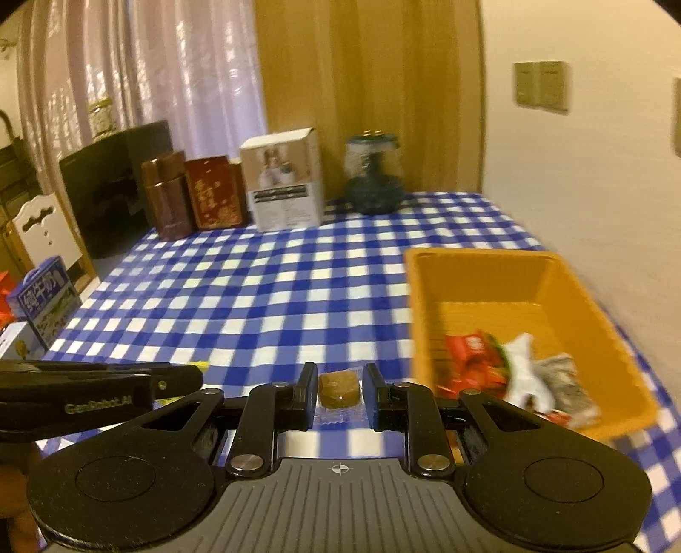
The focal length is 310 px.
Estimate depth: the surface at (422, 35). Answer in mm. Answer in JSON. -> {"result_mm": 509}
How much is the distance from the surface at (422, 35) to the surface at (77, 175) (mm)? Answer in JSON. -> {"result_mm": 1038}
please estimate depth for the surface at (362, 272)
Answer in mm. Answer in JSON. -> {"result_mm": 472}
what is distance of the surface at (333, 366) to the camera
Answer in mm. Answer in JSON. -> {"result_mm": 327}
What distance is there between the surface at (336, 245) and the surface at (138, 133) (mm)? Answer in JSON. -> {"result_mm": 723}
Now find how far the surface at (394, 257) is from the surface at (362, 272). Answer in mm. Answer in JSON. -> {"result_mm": 67}
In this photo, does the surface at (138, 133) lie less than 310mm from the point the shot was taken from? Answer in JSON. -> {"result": false}
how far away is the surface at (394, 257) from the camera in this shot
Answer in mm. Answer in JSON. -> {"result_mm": 502}
